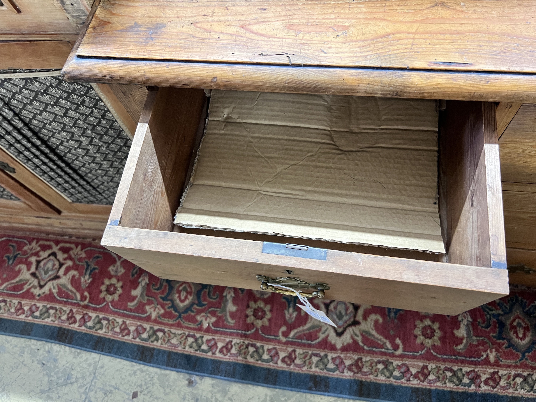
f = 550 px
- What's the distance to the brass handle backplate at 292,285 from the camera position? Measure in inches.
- 25.3 in
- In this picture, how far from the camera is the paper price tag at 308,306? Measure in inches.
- 26.6 in
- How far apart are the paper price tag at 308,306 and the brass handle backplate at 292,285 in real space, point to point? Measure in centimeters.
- 4.9 cm
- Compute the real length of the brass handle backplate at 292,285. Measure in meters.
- 0.084 m
